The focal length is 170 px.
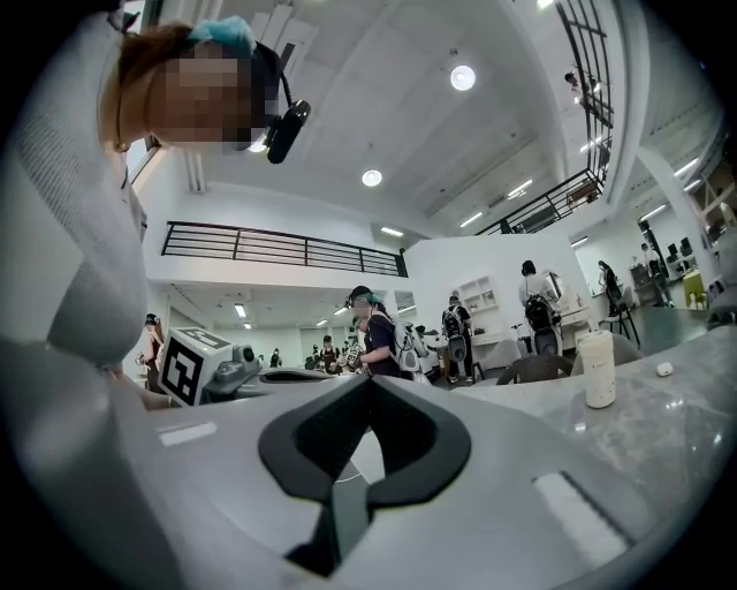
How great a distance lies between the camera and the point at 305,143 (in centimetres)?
354.4

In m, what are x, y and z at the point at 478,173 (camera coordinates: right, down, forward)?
(3.784, -4.207, 5.002)

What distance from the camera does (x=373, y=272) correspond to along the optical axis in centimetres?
498.9

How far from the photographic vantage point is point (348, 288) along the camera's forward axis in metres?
4.007

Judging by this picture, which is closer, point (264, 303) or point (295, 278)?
point (295, 278)

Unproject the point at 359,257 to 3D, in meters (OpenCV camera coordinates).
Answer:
(-0.369, -0.906, 4.744)

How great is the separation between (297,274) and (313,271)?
0.361m

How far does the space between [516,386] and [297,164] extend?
5922mm

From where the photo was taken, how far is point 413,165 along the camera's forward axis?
4730 millimetres

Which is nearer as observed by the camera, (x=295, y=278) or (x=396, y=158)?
(x=295, y=278)

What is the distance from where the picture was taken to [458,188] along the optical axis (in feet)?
18.703

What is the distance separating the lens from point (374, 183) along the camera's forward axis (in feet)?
13.427

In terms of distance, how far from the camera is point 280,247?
355.8 cm

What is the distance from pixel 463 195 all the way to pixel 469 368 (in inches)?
251.12

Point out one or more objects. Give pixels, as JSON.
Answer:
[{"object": "container", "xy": [598, 370]}]

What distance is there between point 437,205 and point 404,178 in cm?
203.8

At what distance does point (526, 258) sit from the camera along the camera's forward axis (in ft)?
8.721

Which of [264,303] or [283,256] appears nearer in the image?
[283,256]
